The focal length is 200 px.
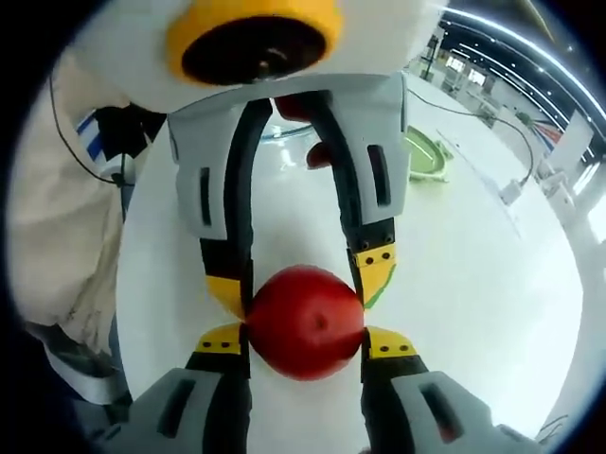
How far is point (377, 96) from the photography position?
65 mm

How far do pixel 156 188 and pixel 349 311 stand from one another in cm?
24.7

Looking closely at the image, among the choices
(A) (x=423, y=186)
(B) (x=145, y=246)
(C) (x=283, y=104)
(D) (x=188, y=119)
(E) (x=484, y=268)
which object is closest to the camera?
(D) (x=188, y=119)

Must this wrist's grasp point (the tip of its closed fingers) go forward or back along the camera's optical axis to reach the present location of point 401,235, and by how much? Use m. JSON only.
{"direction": "forward", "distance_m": 0.057}

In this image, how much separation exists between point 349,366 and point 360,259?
0.082m

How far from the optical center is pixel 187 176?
7.7 centimetres

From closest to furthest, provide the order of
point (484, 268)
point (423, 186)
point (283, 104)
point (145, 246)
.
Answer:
point (283, 104) < point (145, 246) < point (484, 268) < point (423, 186)

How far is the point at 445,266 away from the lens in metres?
0.171

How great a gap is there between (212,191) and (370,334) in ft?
0.352

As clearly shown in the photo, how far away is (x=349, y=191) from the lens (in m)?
0.094

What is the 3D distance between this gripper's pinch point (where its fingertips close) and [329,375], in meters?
0.042

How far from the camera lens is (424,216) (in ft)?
0.662

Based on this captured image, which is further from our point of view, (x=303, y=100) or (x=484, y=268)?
(x=484, y=268)

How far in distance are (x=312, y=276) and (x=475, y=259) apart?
20.4 cm

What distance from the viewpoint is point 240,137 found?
8.0 cm

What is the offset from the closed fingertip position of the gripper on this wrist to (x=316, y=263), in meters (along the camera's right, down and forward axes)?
(-0.009, -0.031, 0.033)

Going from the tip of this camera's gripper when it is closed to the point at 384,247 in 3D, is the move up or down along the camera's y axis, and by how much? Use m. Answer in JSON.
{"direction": "up", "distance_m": 0.048}

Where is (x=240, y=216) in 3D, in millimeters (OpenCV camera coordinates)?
(-38, -9, 100)

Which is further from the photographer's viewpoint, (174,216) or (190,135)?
(174,216)

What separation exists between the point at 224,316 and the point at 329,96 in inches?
5.91

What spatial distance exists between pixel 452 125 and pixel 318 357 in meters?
0.628

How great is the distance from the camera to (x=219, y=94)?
0.051m

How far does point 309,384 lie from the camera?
0.111 metres

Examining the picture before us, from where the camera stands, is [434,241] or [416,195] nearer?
[434,241]

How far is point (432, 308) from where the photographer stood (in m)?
0.147

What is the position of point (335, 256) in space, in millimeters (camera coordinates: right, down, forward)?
(18, 19, 166)

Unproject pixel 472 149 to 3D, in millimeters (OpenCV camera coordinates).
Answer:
(390, -206, 346)
